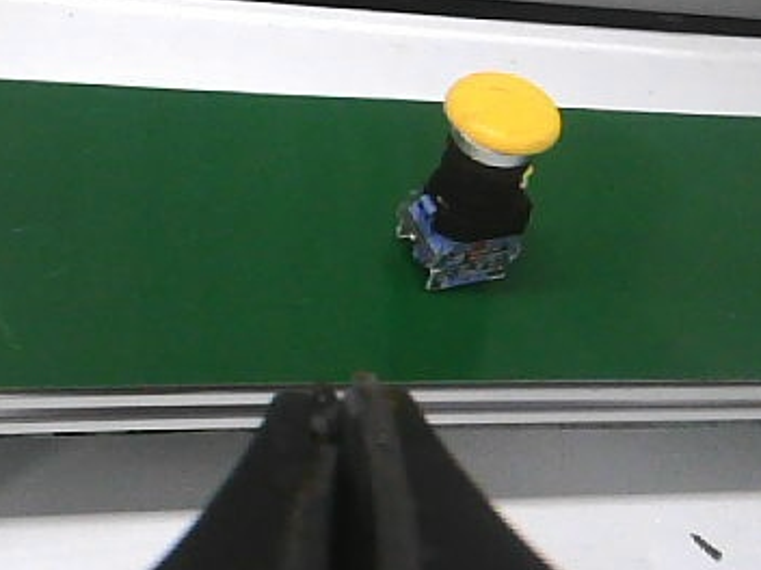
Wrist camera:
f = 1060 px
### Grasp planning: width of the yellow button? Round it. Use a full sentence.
The yellow button is roughly 0.04 m across.

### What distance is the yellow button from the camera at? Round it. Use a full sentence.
The z-distance from the camera to the yellow button is 0.33 m.

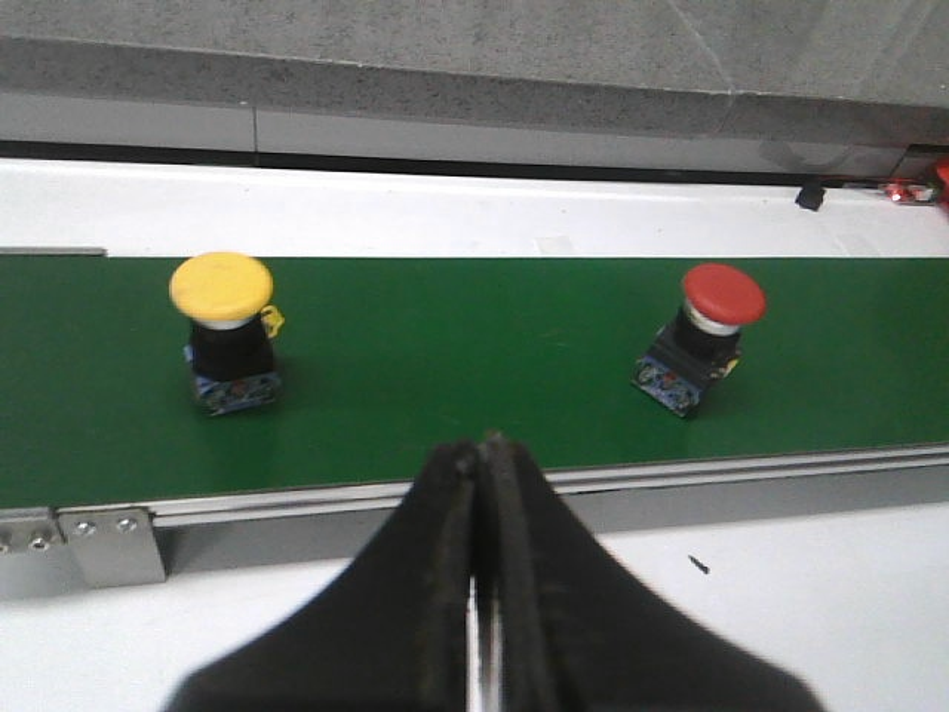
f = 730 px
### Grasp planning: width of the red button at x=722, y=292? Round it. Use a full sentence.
The red button at x=722, y=292 is roughly 0.04 m across.

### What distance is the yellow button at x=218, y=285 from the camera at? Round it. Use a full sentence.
The z-distance from the camera to the yellow button at x=218, y=285 is 0.29 m.

